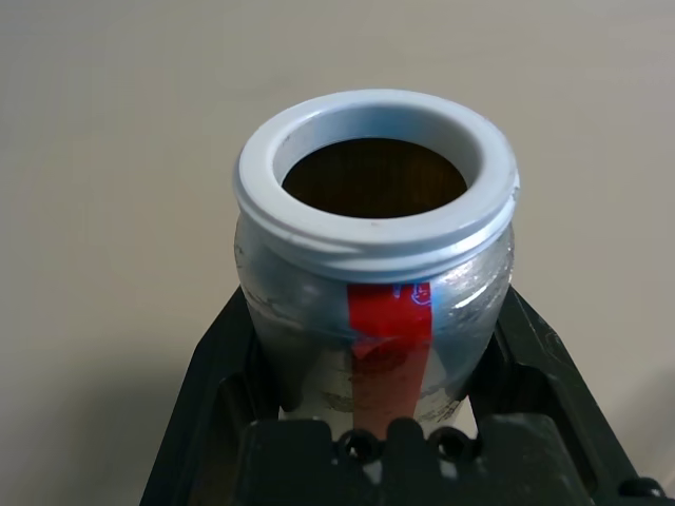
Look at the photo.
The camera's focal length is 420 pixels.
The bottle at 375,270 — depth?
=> 6.2 cm
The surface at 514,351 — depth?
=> 8.1 cm
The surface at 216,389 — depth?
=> 7.6 cm
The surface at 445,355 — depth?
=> 7.4 cm
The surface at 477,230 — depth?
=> 6.4 cm
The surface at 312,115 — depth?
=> 8.4 cm
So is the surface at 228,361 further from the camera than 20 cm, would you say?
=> no
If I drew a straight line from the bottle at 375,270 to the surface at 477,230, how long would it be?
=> 1.7 cm
